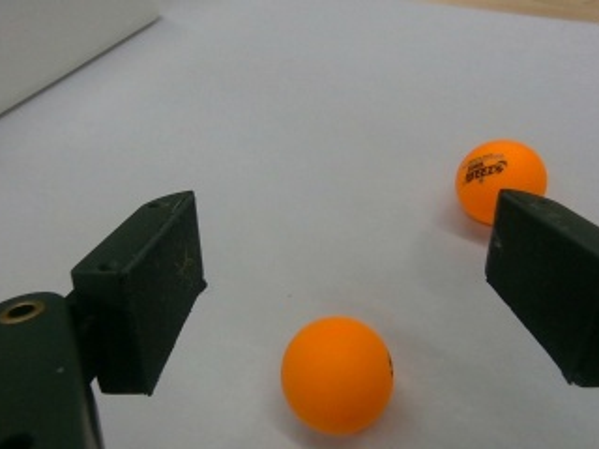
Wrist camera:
Operator: How do point (371, 96) and point (337, 216) compare, which is closer to the camera? Answer in JSON.
Robot: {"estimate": "point (337, 216)"}
Operator: How do point (594, 412) and the white sheet @ (313, 141) compare, which is closer to the camera? Answer in JSON.
Robot: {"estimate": "point (594, 412)"}
Operator: How do point (551, 118) and point (161, 399) compare, which is closer to the camera? Answer in JSON.
Robot: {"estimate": "point (161, 399)"}
Operator: How do point (384, 115) and point (146, 85) compare, which is closer to the camera? Answer in JSON.
Robot: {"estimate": "point (384, 115)"}
Operator: how far is point (337, 216) from the white sheet @ (313, 141) in real life
[inches] Answer in JSON.
Robot: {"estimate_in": 2.7}
